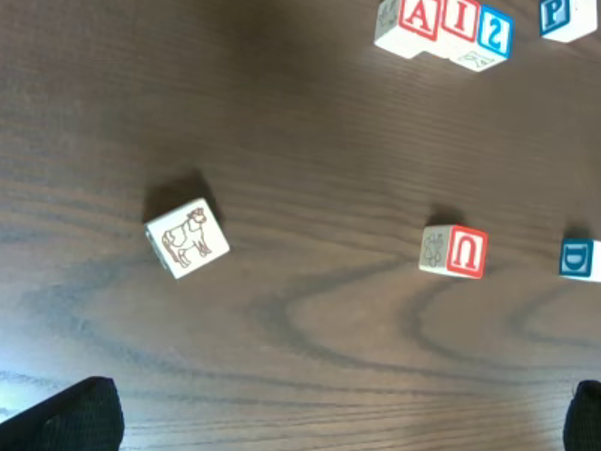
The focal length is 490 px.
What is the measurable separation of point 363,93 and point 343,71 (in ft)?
0.062

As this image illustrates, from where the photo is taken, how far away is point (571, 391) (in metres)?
0.374

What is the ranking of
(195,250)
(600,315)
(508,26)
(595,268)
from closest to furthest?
(195,250) → (508,26) → (595,268) → (600,315)

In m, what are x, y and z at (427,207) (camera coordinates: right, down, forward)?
(0.088, -0.012, 0.329)

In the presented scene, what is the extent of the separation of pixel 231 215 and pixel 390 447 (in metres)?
0.183

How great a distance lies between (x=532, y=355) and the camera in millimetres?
359

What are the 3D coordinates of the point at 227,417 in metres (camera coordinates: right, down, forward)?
(-0.041, 0.108, 0.274)

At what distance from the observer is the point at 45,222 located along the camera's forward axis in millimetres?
247

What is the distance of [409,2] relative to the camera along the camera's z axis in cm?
29.3

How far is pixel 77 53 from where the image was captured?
25.5 centimetres

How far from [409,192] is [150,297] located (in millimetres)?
175

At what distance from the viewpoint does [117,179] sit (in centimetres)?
25.9

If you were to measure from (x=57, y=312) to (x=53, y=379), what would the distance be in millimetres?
33

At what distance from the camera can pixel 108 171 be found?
258mm

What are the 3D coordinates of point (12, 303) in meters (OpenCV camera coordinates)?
(-0.136, 0.037, 0.241)

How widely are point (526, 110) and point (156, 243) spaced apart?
0.293 meters

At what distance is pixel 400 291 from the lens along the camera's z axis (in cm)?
31.8

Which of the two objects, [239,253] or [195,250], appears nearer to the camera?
[195,250]

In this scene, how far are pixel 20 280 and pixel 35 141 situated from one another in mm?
68

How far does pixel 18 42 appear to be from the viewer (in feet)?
0.805

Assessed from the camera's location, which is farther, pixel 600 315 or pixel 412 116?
pixel 600 315

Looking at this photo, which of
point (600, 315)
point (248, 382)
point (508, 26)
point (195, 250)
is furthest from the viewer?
point (600, 315)
